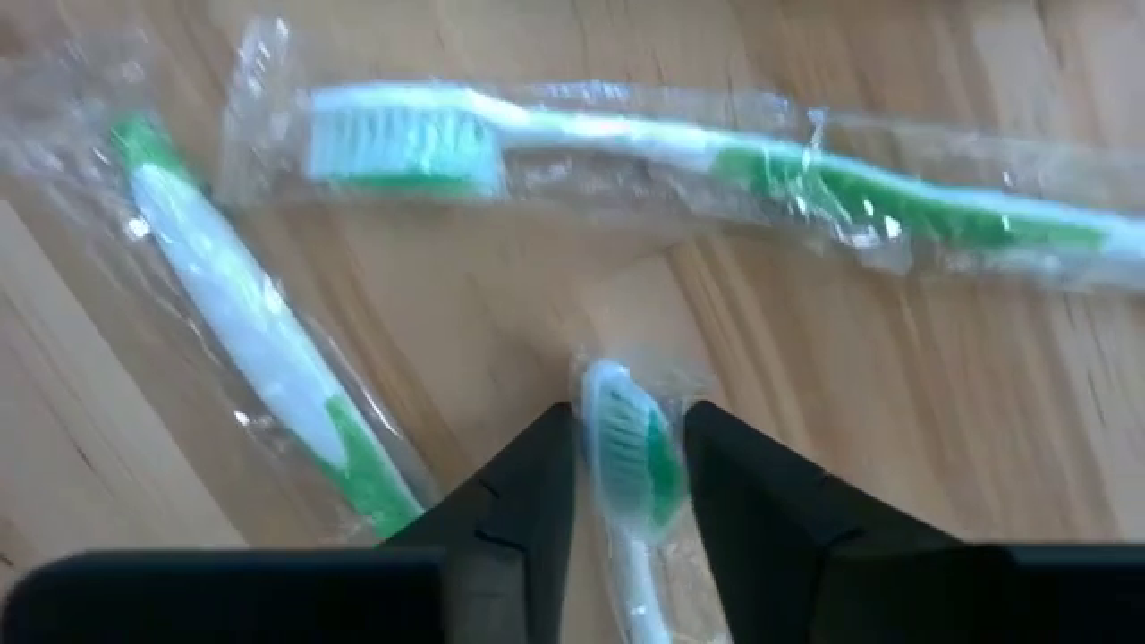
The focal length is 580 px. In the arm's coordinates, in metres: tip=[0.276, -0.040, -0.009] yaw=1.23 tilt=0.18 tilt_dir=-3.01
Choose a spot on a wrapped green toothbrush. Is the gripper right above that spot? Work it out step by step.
Wrapped green toothbrush: at (619, 448)
Where the gripper would land: (640, 419)
Offset right in the image: about -0.004 m
Offset up in the image: about -0.001 m
Image right, in the arm's axes = (cos(yaw), sin(yaw)) = (cos(1.23), sin(1.23)) = (0.334, 0.942)
Image up, in the arm's axes = (-sin(yaw), cos(yaw)) = (-0.942, 0.334)
Move = offset right * image right + offset up * image up = -0.004 * (0.334, 0.942) + (-0.001) * (-0.942, 0.334) = (0.000, -0.004) m
Goal = tip + move = (0.276, -0.040) + (0.000, -0.004) = (0.276, -0.044) m
Length of the move = sqrt(0.000^2 + (-0.004)^2) = 0.004 m
Lined up (within 0.02 m)? 0.004 < 0.02, so yes
